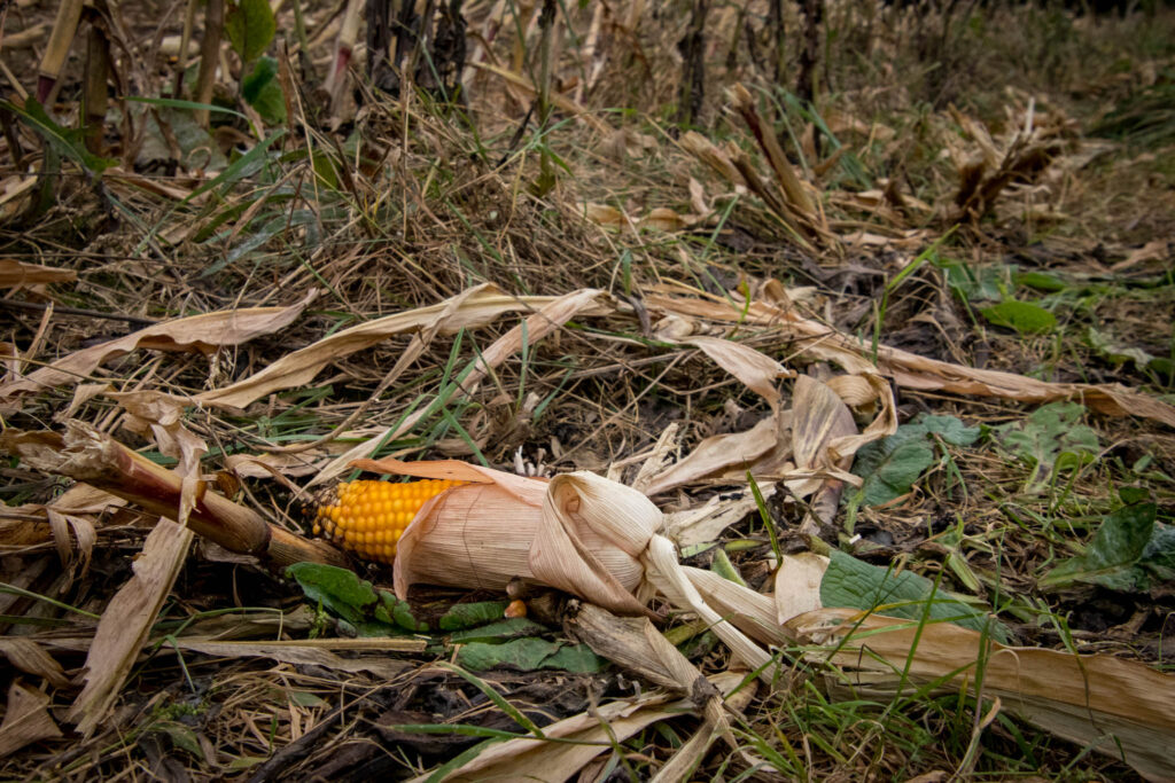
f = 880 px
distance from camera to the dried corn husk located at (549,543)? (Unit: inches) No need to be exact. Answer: 15 in.
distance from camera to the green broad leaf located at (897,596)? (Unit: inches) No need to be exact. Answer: 16 in.
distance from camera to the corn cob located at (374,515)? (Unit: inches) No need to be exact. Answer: 17 in.
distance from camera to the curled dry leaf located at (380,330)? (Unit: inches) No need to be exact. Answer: 21 in.
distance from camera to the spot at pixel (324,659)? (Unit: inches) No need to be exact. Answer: 15 in.
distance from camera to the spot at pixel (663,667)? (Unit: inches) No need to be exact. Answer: 15 in.
